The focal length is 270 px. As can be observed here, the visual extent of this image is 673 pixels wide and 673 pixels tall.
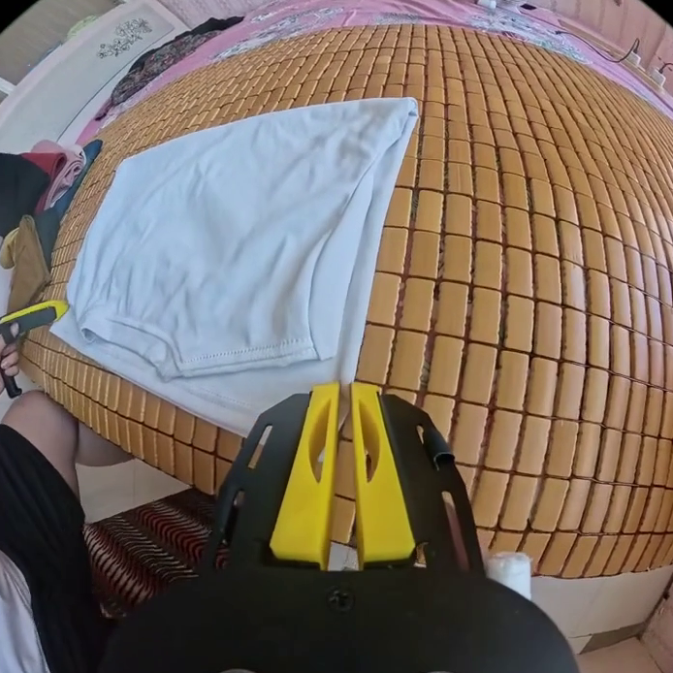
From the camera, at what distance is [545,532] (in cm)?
11.6

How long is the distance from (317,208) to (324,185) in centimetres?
2.5

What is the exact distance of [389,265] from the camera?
0.186m

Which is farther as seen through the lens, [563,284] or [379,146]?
[379,146]

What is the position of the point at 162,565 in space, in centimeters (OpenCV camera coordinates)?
(-23.8, 28.8, 22.9)

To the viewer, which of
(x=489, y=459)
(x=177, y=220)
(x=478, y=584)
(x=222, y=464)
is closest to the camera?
(x=478, y=584)

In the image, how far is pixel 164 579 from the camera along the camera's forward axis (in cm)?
20.6

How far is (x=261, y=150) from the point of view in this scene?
246 millimetres

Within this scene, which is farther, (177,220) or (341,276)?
(177,220)

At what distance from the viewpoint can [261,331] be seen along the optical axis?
0.187 metres

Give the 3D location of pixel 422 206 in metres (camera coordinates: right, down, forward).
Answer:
(0.063, -0.101, 0.191)

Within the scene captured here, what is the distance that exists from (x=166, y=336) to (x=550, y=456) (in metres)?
0.305

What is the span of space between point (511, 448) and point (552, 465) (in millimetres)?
34

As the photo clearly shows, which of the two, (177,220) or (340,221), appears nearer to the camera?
(340,221)

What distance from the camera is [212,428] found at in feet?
0.616

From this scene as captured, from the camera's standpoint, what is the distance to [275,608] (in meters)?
0.034

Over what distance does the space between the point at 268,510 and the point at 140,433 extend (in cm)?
22.8

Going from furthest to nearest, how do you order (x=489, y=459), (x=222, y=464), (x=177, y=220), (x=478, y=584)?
(x=177, y=220) > (x=222, y=464) > (x=489, y=459) > (x=478, y=584)

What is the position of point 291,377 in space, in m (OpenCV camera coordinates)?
(-0.030, 0.027, 0.176)

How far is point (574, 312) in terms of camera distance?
146 millimetres

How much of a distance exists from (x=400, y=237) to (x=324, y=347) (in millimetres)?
97

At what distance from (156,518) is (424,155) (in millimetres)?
600

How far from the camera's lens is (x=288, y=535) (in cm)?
5.3
